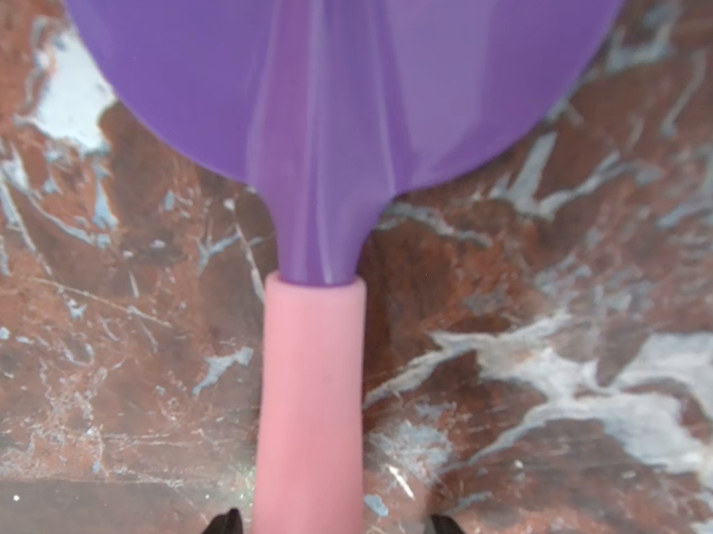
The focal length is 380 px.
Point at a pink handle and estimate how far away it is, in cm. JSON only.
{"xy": [310, 412], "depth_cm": 6.5}
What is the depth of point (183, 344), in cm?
9.0
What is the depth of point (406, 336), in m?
0.076
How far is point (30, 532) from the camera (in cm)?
15.2
